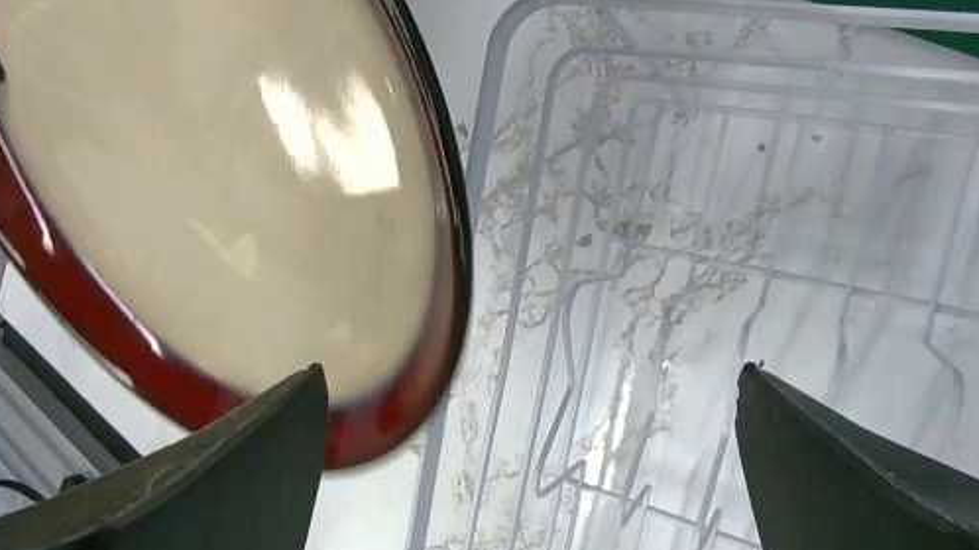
<question>To back the gripper away from the dish rack near 795,187 along the image's horizontal axis, should it move left or right?</question>
<answer>left</answer>
<question>to bring the red-rimmed plate near 211,162 to the dish rack near 795,187, closer to camera or farther from camera?</question>
<answer>farther</answer>
<question>In the photo, is the red-rimmed plate near 211,162 right or left of the dish rack near 795,187?</question>
<answer>left</answer>
